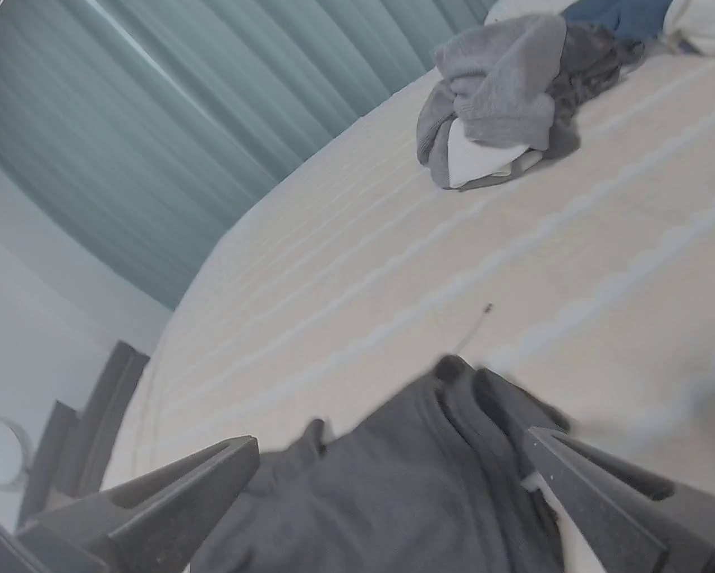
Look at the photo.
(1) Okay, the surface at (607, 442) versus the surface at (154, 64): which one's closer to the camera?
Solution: the surface at (607, 442)
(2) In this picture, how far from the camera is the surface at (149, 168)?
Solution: 150.0 centimetres
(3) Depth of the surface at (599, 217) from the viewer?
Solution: 16.8 centimetres
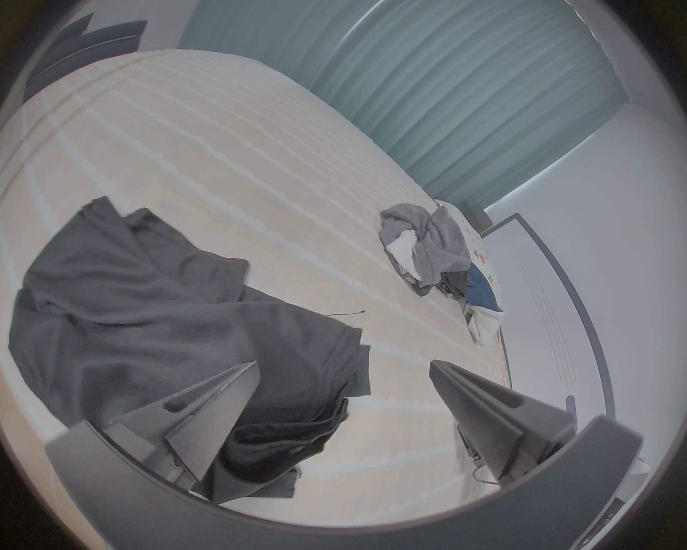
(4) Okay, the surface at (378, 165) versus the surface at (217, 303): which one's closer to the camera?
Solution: the surface at (217, 303)
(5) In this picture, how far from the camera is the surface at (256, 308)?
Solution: 15.0 centimetres
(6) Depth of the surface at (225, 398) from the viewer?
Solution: 6.0 centimetres
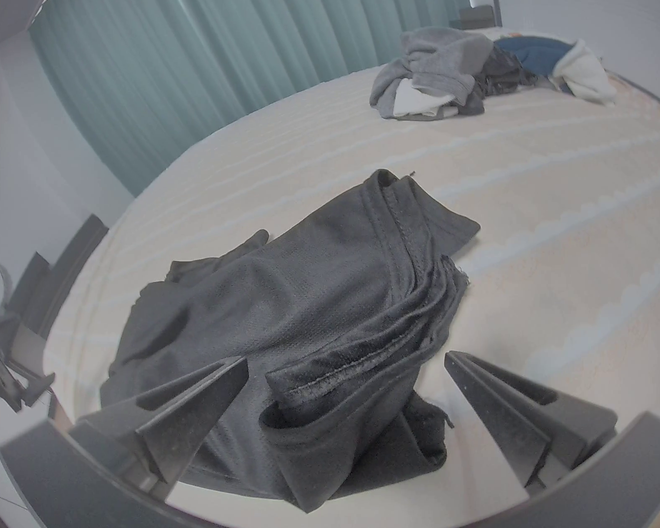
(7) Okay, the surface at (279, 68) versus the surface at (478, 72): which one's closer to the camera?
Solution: the surface at (478, 72)
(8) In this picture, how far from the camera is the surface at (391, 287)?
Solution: 12.3 centimetres
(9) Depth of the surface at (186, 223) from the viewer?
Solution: 33.1 centimetres
